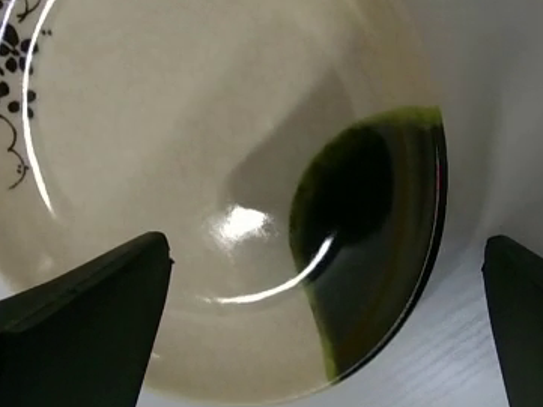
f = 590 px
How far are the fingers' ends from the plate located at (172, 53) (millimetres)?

66 mm.

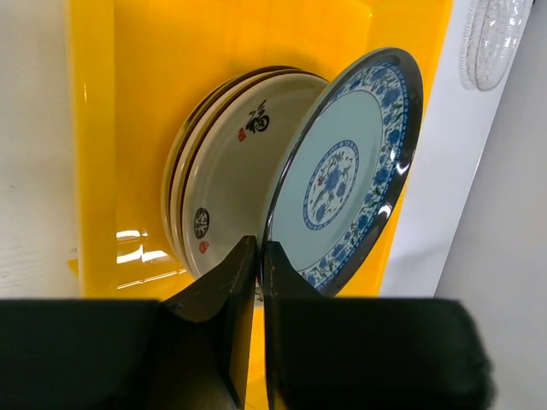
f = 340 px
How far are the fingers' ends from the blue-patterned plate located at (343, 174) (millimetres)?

74 mm.

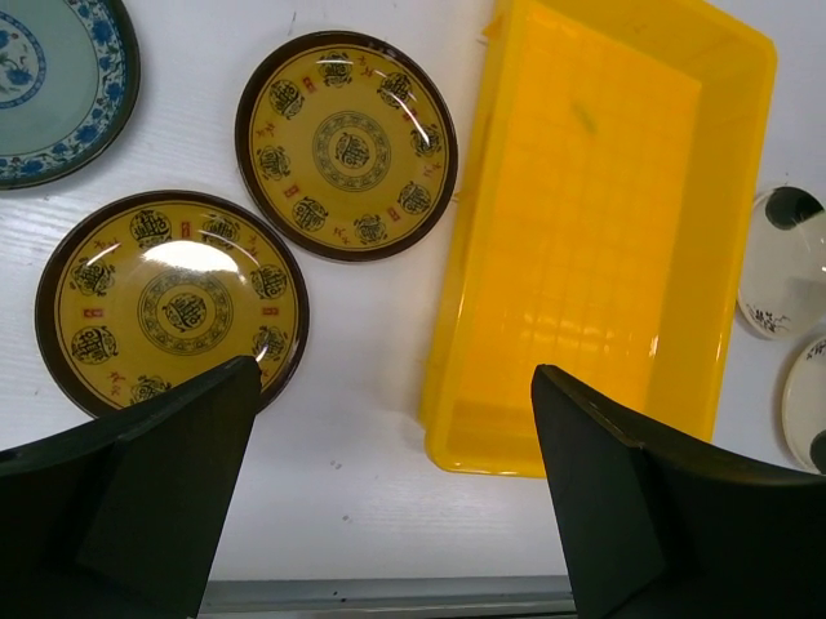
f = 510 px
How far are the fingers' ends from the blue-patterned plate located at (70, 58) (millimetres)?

284 mm.

